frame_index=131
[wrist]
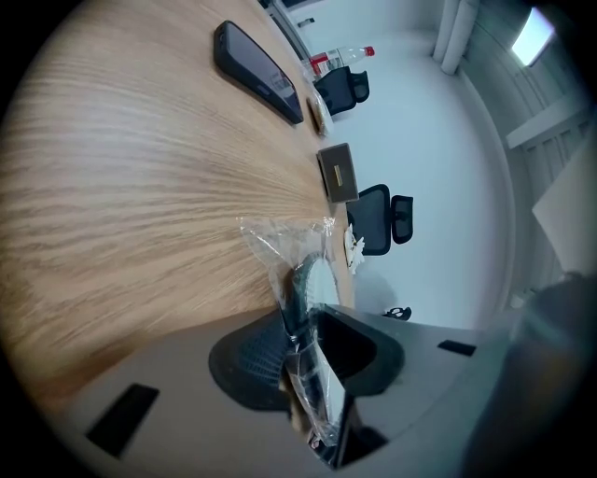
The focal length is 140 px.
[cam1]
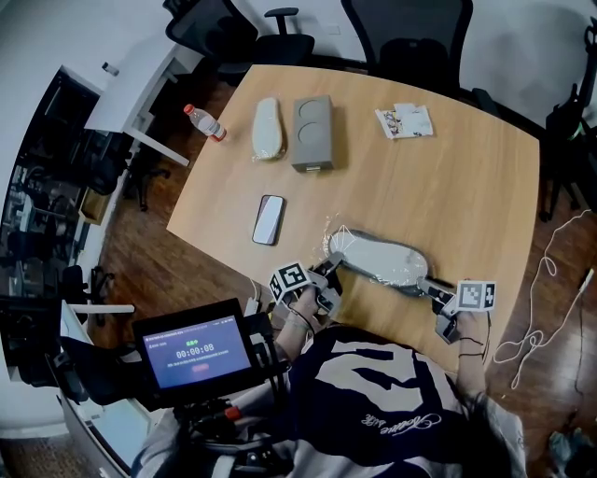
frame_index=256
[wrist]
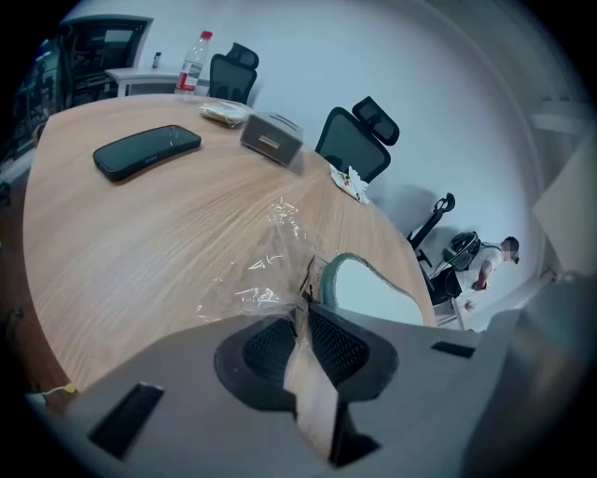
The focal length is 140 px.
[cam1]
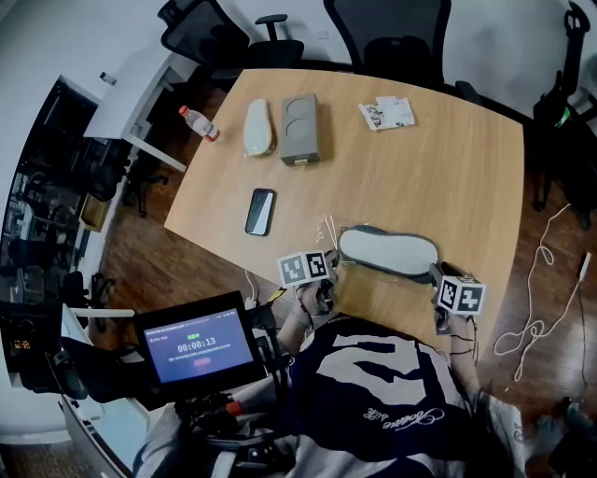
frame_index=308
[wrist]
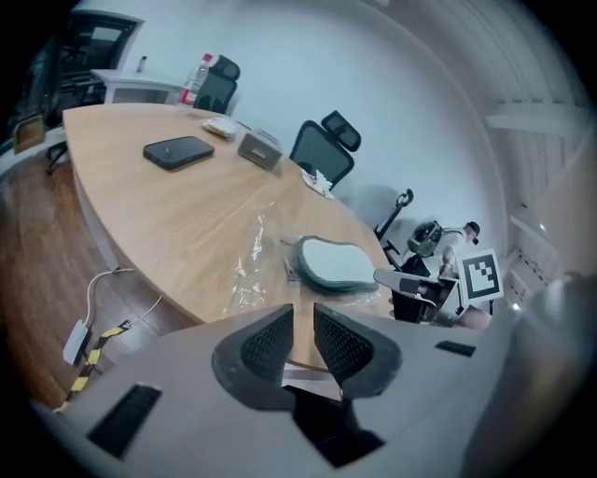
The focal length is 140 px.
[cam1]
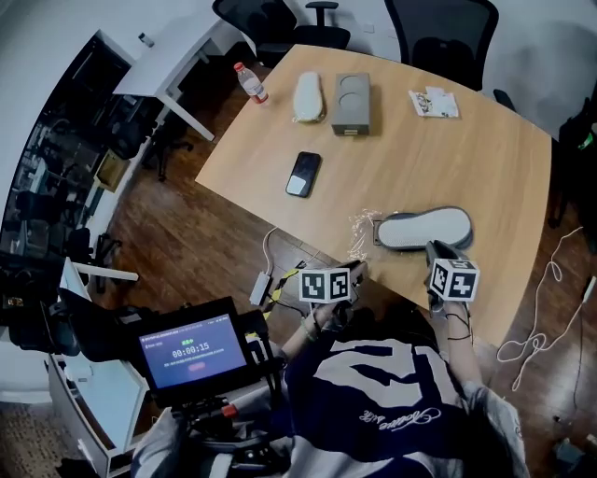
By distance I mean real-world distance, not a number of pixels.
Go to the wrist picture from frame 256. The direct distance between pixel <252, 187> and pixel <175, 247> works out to 5.2 inches.
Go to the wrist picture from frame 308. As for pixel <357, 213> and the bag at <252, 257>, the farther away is pixel <357, 213>.
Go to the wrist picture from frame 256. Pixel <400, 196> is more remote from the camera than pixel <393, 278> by 36.9 inches.
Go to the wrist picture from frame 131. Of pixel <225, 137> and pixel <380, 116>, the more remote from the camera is pixel <380, 116>.
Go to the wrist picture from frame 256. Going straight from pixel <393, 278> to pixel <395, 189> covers 51.2 inches.
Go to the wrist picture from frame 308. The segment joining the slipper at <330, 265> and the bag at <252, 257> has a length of 4.6 inches.
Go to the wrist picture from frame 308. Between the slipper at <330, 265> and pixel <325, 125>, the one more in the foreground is the slipper at <330, 265>.
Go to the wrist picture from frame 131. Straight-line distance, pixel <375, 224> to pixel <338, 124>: 48.1 inches.
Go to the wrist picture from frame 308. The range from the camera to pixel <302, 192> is 18.7 inches.
